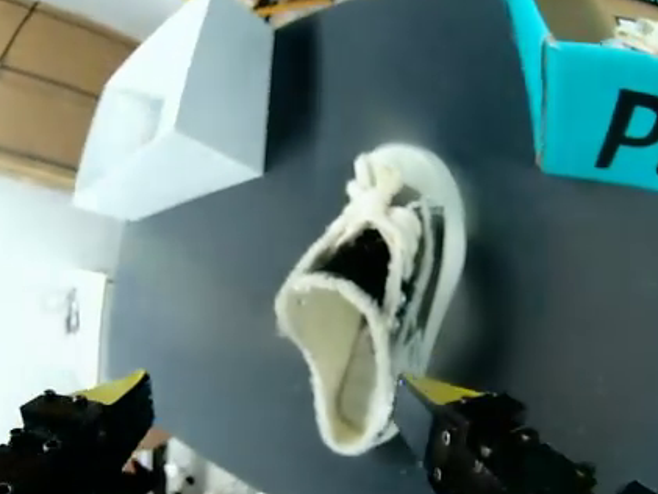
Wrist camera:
<question>Which is nearer to us in this shot, point (193, 69) or point (404, 363)?</question>
<answer>point (404, 363)</answer>
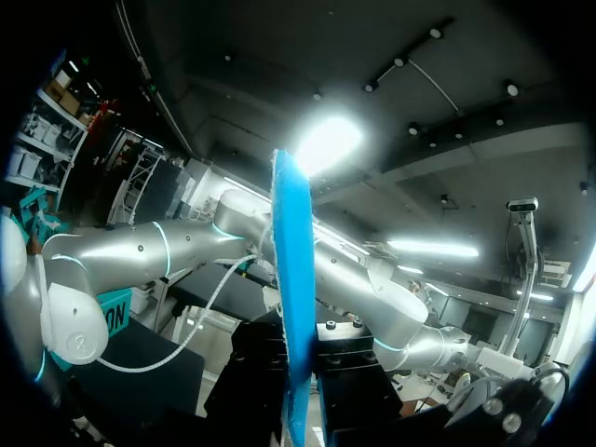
<question>Which is nearer to us in this shot, point (220, 303) or point (184, 213)?</question>
<answer>point (220, 303)</answer>
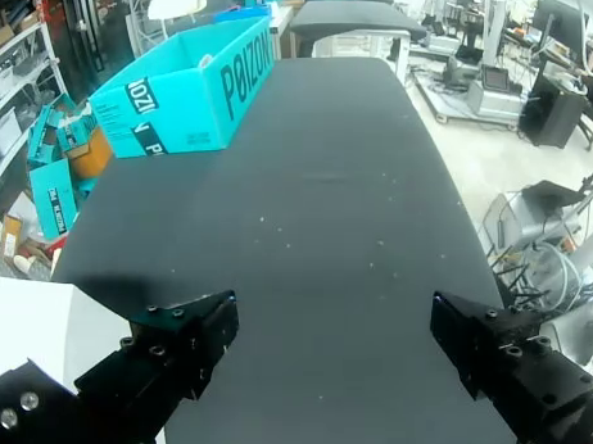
<question>Which is nearer to us in this shot, point (311, 146) or point (444, 139)?</question>
<answer>point (311, 146)</answer>
